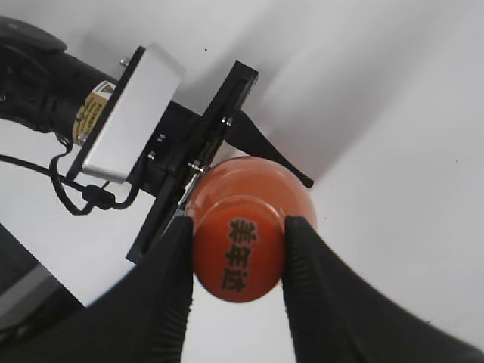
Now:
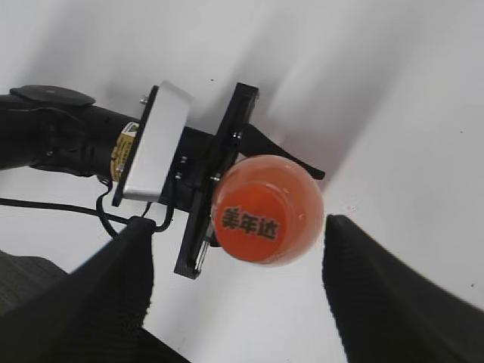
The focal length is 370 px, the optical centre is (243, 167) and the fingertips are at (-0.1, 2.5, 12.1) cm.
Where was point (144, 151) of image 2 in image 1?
[116, 121]
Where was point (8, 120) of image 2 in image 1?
out of view
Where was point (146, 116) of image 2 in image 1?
[124, 83]
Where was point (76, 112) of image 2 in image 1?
[40, 57]
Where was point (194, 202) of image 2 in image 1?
[164, 187]
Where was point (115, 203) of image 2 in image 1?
[71, 176]
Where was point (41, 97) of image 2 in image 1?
[1, 32]
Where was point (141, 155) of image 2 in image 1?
[112, 125]
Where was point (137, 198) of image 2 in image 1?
[98, 176]
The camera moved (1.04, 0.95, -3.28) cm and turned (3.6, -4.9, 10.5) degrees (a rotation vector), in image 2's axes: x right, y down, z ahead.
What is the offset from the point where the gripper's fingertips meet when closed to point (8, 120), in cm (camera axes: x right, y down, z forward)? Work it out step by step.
Same point in image 1: out of view, so can't triangulate
Depth ≈ 25.9 cm
Right of the camera ≈ -16.3 cm
Down from the camera ≈ -3.2 cm
From the fingertips = (right, down, depth) - fingertips = (-16.3, -3.2, 25.9) - (-0.1, 2.5, 12.1) = (-16.2, -5.7, 13.8) cm
If I closed now, would that point be between the fingertips? no
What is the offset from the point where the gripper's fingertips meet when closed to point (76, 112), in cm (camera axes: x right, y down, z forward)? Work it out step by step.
Same point in image 1: (40, 57)
Lens distortion: small
With the camera's turn undone = (40, 57) rotated by (-3.6, 4.9, -10.5) degrees = (68, 119)
Shift in x = 68 - 76 = -8 px, too small to triangulate
Depth ≈ 28.8 cm
Right of the camera = (x - centre x) × depth / focal length = (76 - 243) × 28.8 / 370 = -13.0 cm
Down from the camera = (y - centre y) × depth / focal length = (112 - 167) × 28.8 / 370 = -4.3 cm
From the fingertips = (right, down, depth) - fingertips = (-13.0, -4.3, 28.8) - (-0.1, 2.5, 12.1) = (-12.9, -6.8, 16.7) cm
If I closed now, would that point be between the fingertips? no
